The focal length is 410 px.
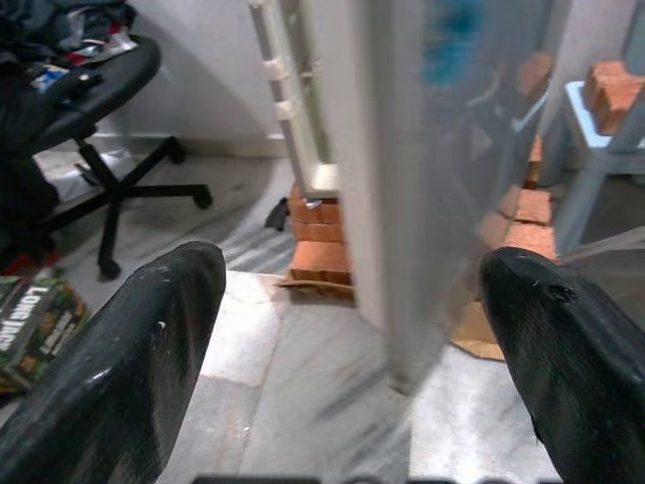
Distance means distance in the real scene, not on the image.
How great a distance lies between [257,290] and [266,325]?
0.10m

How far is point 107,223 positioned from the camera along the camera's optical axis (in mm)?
1151

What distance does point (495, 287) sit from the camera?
91 mm

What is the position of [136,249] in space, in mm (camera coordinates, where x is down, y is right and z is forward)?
(18, -542, 1163)

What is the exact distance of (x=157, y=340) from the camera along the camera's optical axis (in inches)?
2.50

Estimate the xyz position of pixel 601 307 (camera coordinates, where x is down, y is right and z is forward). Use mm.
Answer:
(10, 45, 66)

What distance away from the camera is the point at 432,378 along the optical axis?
2.606 ft

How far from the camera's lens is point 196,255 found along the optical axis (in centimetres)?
8.6

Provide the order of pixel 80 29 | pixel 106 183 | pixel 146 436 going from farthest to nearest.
pixel 106 183, pixel 80 29, pixel 146 436

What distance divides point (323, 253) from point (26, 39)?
0.80m

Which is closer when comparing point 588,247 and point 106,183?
point 588,247

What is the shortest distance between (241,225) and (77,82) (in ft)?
1.68

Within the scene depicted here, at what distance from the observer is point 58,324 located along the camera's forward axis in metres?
0.94

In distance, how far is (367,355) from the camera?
845mm

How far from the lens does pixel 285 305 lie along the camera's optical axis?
3.131ft

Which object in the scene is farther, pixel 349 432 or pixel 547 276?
pixel 349 432

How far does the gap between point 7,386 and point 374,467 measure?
0.79 meters

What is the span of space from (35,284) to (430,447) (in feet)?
3.07

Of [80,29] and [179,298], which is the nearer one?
[179,298]

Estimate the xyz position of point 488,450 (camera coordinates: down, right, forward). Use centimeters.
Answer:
(35.7, 28.0, 69.9)

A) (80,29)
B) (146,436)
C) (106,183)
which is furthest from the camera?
(106,183)

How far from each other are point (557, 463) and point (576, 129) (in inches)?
37.75

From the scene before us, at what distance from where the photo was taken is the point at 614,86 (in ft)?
2.63
